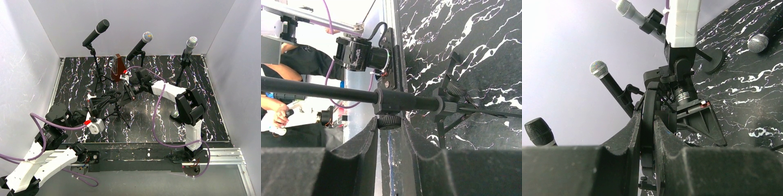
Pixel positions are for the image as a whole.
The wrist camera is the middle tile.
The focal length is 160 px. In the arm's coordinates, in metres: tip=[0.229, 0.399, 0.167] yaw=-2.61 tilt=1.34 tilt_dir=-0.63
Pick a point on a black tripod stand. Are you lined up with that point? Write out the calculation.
Black tripod stand: pixel (334, 92)
Spot straight below the gripper: (480, 126)
Offset right in the image: about 0.008 m (as if seen from straight overhead; perspective puts the point's pixel left of the landing spot)
Offset up in the image: about 0.017 m
Image right, in the arm's axes = (cos(yaw), sin(yaw)) = (cos(-2.61), sin(-2.61)) = (-0.862, -0.507)
Image up, in the arm's axes = (-sin(yaw), cos(yaw)) = (0.507, -0.862)
Move = offset right * image right + offset up * image up = 0.008 * (-0.862, -0.507) + 0.017 * (0.507, -0.862) = (0.002, -0.019) m
Target = tip + move = (0.229, 0.399) + (0.002, -0.019) = (0.231, 0.380) m
Distance to move = sqrt(0.002^2 + (-0.019)^2) = 0.019 m
Lined up (within 0.02 m)? 0.019 < 0.02, so yes
